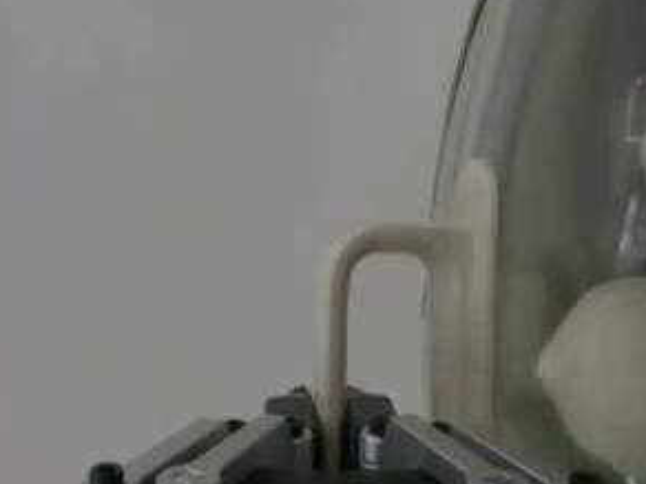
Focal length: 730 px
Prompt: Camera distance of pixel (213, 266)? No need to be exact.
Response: 49 cm

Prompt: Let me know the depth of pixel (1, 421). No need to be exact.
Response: 48 cm

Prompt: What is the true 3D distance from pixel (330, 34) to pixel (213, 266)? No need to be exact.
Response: 18 cm

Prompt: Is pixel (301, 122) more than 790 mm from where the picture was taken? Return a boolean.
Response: false

